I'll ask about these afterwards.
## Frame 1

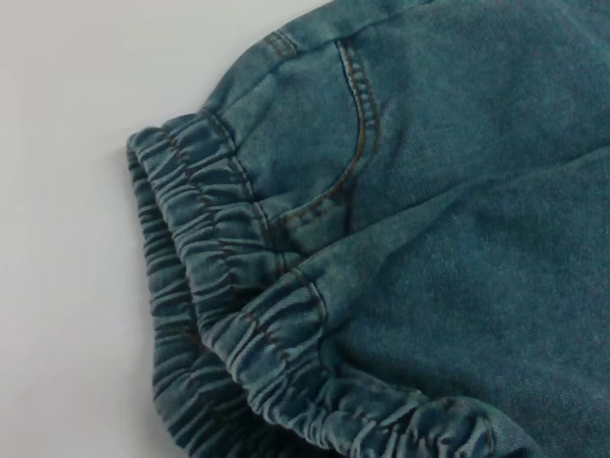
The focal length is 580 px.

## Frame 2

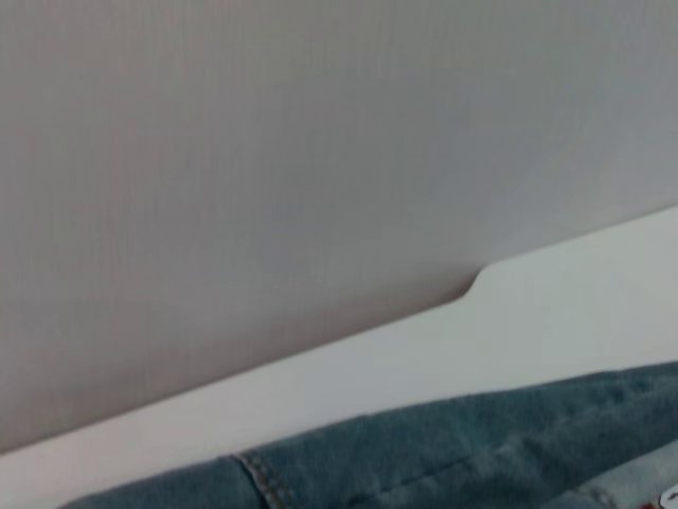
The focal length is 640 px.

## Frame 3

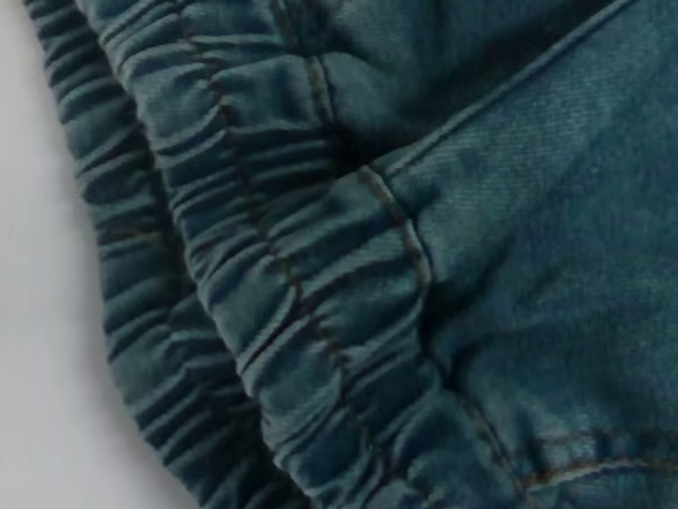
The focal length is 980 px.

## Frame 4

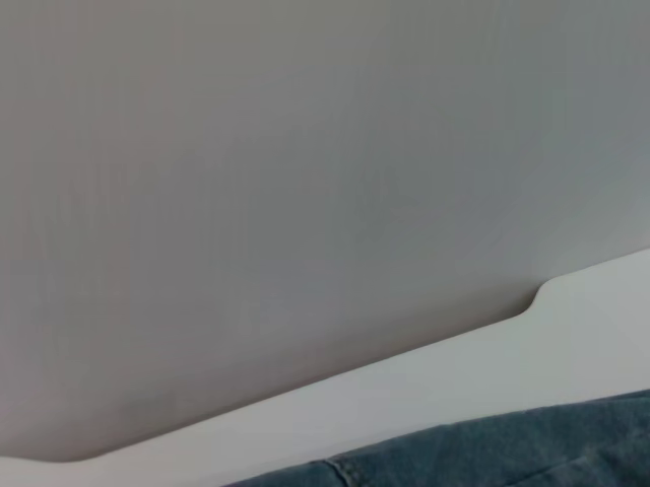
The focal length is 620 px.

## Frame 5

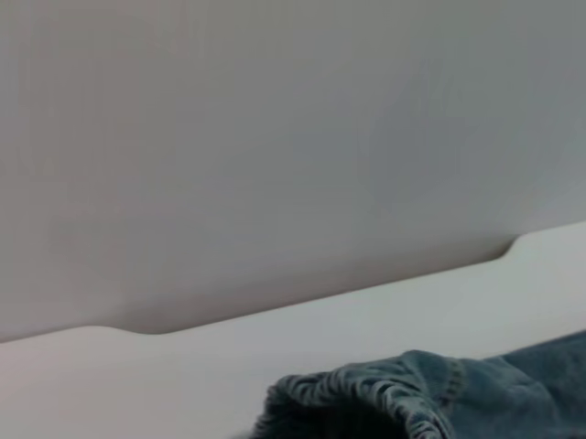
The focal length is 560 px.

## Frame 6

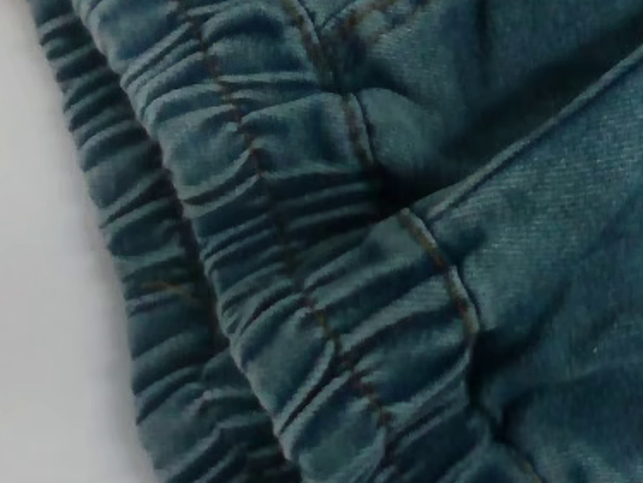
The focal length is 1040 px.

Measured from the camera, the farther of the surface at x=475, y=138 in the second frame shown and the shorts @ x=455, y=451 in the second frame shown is the surface at x=475, y=138 in the second frame shown.
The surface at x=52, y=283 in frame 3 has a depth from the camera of 22.7 cm.
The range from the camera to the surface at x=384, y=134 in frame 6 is 22.1 cm.
